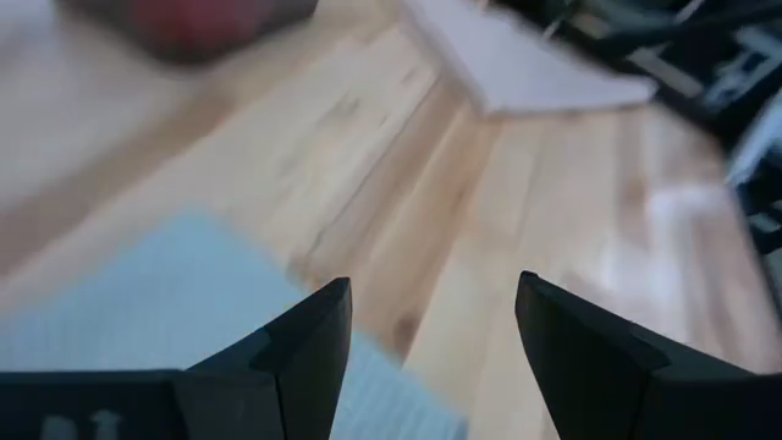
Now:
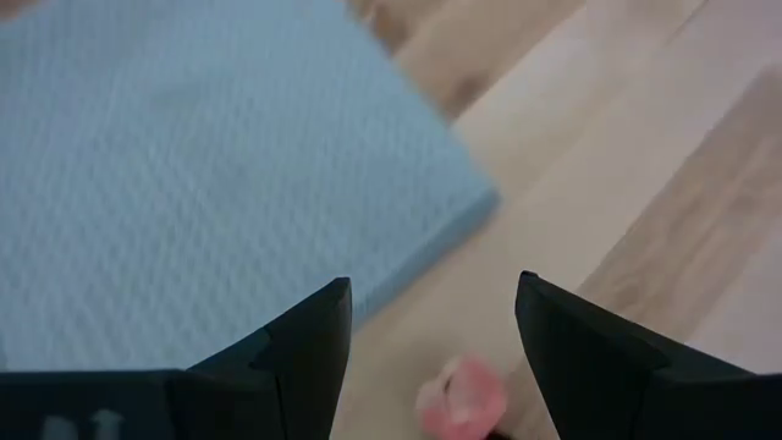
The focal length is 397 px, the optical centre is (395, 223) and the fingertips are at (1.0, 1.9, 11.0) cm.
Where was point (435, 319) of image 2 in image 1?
out of view
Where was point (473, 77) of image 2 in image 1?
[405, 318]
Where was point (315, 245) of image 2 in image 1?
out of view
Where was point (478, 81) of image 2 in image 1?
[409, 320]
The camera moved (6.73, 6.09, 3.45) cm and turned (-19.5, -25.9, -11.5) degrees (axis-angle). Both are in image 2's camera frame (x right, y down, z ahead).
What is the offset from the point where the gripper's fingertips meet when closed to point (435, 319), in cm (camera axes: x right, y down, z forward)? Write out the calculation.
Match in image 1: out of view, so can't triangulate
Depth by eye ≈ 15.7 cm
Right of the camera = (x - centre x) × depth / focal length = (435 - 395) × 15.7 / 397 = 1.6 cm
Down from the camera = (y - centre y) × depth / focal length = (319 - 223) × 15.7 / 397 = 3.8 cm
From the fingertips = (right, down, depth) - fingertips = (1.6, 3.8, 15.7) - (1.0, 1.9, 11.0) = (0.6, 1.9, 4.7) cm
If I closed now, would that point be between the fingertips? no
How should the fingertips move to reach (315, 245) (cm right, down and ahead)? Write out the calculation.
Match in image 1: out of view, so can't triangulate
Depth by eye ≈ 15.2 cm
Right of the camera = (x - centre x) × depth / focal length = (315 - 395) × 15.2 / 397 = -3.1 cm
Down from the camera = (y - centre y) × depth / focal length = (245 - 223) × 15.2 / 397 = 0.8 cm
From the fingertips = (right, down, depth) - fingertips = (-3.1, 0.8, 15.2) - (1.0, 1.9, 11.0) = (-4.1, -1.1, 4.2) cm
If I closed now, would that point be between the fingertips? no
